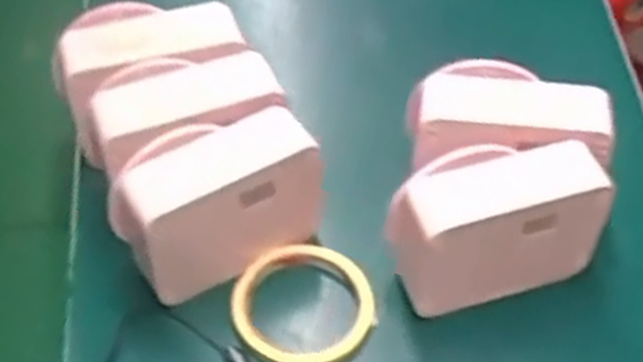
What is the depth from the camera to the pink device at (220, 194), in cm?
64.2
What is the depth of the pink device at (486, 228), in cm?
63.8
